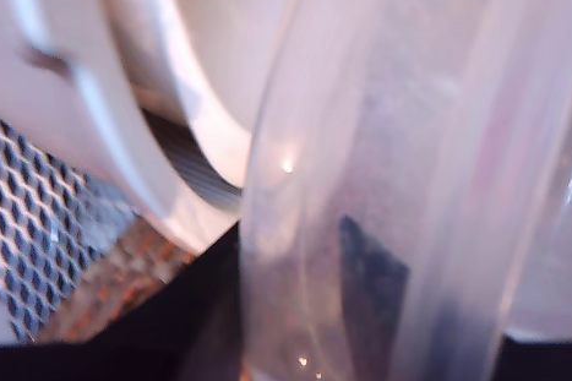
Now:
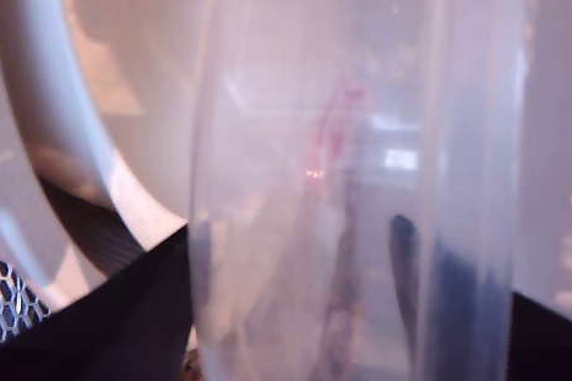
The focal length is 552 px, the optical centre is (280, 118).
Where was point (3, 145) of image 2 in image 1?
[87, 1]
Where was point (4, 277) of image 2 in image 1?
[53, 192]
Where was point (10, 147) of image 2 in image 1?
[94, 6]
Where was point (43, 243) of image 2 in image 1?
[119, 114]
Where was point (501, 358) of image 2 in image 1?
on the gripper
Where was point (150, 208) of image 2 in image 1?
[214, 109]
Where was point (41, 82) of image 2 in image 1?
out of view
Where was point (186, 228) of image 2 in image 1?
on the gripper
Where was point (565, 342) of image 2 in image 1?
on the gripper
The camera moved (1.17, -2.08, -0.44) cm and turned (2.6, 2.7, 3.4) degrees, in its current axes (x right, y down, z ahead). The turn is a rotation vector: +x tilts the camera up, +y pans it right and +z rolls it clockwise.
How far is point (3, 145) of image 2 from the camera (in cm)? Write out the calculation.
Same point in image 1: (87, 1)
Lens distortion: small
Without the rotation = (87, 1) rotated by (-2.6, -2.7, -3.4) degrees = (53, 38)
Disparity in y = 38 - 145 = -107 px
Pixels from centre = 38 - 118 = -80 px
Depth = (focal length × move down - pixels from centre × move ahead) / disparity = (552 × (-2.08) - (-80) × (-0.44)) / (-107) = (-1148.16 - 35.2) / (-107) = -1183.36 / (-107) = 11.1 cm
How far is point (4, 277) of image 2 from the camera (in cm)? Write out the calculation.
Same point in image 1: (53, 192)
Lens distortion: small
Without the rotation = (53, 192) rotated by (-2.6, -2.7, -3.4) degrees = (26, 234)
Disparity in y = 234 - 277 = -43 px
Pixels from centre = 234 - 118 = 116 px
Depth = (focal length × move down - pixels from centre × move ahead) / disparity = (552 × (-2.08) - 116 × (-0.44)) / (-43) = (-1148.16 - (-51.04)) / (-43) = -1097.12 / (-43) = 25.5 cm
